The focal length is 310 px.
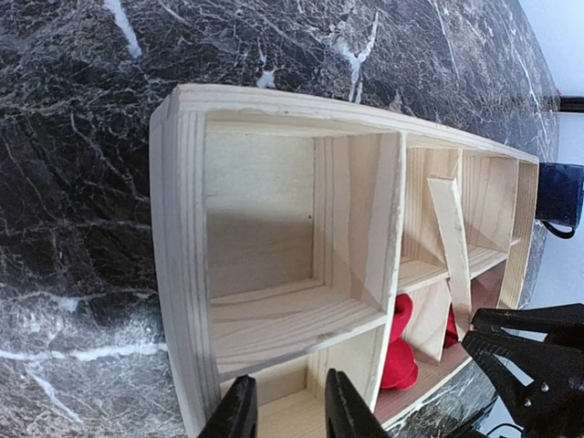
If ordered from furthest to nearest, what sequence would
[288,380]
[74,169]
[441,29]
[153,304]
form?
[441,29] > [288,380] > [153,304] > [74,169]

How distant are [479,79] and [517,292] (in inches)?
8.21

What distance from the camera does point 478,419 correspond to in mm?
475

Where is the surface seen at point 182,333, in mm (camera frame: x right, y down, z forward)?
(-27, 30, 78)

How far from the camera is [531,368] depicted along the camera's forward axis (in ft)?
0.406

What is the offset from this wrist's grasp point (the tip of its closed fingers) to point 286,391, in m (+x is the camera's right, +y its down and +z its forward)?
(-0.001, 0.045, 0.069)

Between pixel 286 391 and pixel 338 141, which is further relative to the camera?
pixel 286 391

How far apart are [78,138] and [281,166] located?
0.283ft

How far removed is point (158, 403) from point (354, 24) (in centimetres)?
22.8

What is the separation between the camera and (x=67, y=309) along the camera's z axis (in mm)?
101

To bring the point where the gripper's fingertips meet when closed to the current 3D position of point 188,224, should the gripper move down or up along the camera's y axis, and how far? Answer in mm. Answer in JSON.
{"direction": "up", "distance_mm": 51}

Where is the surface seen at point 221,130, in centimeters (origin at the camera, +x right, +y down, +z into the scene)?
(-2.5, -3.5, 11.8)

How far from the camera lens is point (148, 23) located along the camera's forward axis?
0.329 ft

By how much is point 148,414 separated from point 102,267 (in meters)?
0.080

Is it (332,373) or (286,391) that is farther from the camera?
(286,391)

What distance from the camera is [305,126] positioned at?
0.343ft

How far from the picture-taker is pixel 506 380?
140mm

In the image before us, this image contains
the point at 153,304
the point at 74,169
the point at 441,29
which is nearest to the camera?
the point at 74,169

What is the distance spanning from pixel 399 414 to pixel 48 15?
253mm

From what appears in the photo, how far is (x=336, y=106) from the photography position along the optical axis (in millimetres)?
88

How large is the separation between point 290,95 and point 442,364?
200mm

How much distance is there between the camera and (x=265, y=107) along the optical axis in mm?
77

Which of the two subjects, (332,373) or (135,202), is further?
(135,202)

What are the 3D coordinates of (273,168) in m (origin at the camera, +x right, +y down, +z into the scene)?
(-0.005, -0.023, 0.137)

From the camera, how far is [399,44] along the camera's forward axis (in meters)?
0.174

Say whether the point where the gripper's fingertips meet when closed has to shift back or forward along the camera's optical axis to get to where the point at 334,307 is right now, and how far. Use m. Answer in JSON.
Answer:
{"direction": "forward", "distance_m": 0.034}

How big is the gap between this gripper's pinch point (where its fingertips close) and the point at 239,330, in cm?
2.7
